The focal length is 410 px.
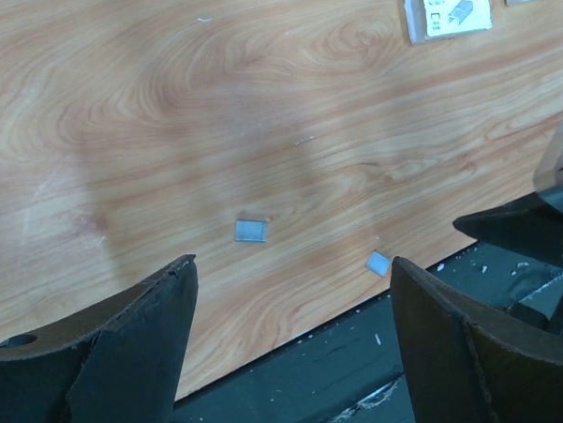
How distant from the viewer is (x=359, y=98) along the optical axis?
26.1cm

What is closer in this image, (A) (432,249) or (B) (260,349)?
(B) (260,349)

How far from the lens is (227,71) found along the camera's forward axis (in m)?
0.231

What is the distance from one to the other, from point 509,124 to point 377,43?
0.131m

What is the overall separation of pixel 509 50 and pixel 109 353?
33.8 centimetres

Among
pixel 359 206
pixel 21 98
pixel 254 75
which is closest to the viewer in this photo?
pixel 21 98

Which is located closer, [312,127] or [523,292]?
[312,127]

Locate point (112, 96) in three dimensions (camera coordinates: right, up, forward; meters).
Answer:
(-0.087, 0.060, 0.213)

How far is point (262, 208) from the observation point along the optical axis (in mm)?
247

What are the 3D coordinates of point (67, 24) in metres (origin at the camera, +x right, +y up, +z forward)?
(-0.105, 0.092, 0.203)

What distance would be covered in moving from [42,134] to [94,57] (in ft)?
0.152

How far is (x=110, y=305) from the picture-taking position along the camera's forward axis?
3.78 inches

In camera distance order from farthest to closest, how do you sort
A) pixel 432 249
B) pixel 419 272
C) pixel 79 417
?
pixel 432 249 > pixel 419 272 > pixel 79 417

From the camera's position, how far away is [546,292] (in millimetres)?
337

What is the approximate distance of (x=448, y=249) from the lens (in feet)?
0.983

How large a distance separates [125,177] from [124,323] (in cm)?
14.8

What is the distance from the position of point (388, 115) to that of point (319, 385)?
0.187m

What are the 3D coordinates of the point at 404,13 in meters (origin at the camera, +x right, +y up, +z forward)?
(0.082, 0.132, 0.266)

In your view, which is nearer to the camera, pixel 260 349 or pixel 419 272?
pixel 419 272

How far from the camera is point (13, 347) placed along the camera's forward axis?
6.9cm

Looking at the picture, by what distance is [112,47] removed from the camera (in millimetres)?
211

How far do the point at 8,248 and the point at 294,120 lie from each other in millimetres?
167

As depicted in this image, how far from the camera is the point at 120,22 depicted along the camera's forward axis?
211 mm
